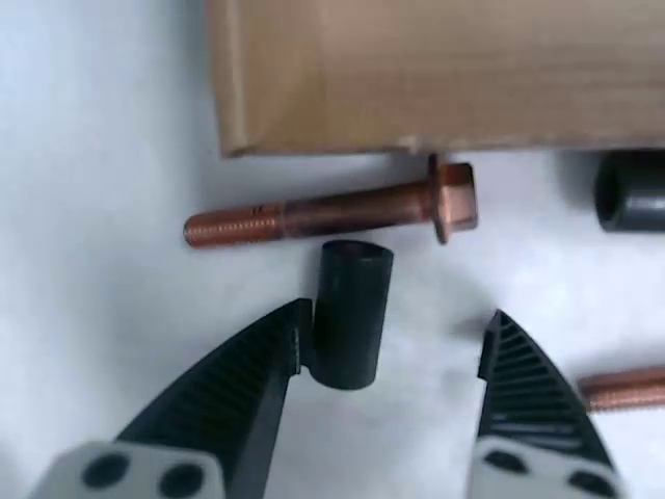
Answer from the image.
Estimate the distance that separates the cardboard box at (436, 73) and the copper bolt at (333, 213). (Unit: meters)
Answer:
Going straight from the cardboard box at (436, 73) to the copper bolt at (333, 213) covers 0.041 m.
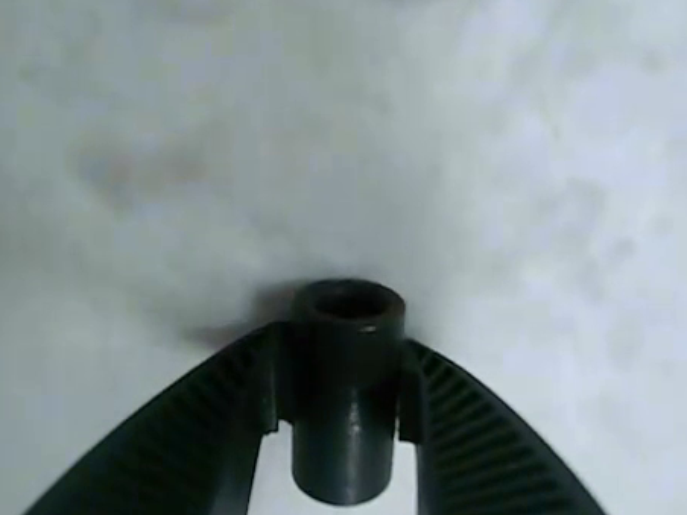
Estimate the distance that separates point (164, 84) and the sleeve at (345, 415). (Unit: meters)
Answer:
Going straight from point (164, 84) to the sleeve at (345, 415) covers 0.060 m.
